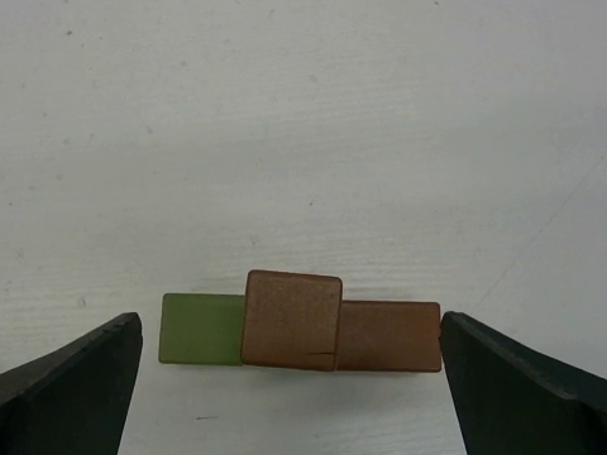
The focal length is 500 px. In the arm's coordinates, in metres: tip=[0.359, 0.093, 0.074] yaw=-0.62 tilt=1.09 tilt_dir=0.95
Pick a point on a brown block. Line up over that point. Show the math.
Brown block: at (292, 309)
Where the gripper would land: (293, 314)
Gap right in the image ≈ 0.000 m
Gap up in the image ≈ 0.002 m
Image right, in the arm's axes = (cos(yaw), sin(yaw)) = (cos(-0.62), sin(-0.62)) = (0.814, -0.581)
Image up, in the arm's axes = (-sin(yaw), cos(yaw)) = (0.581, 0.814)
Move = gap right × image right + gap up × image up = 0.000 × (0.814, -0.581) + 0.002 × (0.581, 0.814) = (0.001, 0.002) m
Target = tip + move = (0.359, 0.093) + (0.001, 0.002) = (0.360, 0.095) m
Distance to move = √(0.001² + 0.002²) = 0.002 m
Lined up before moving (within 0.02 m)? 0.002 < 0.02, so yes
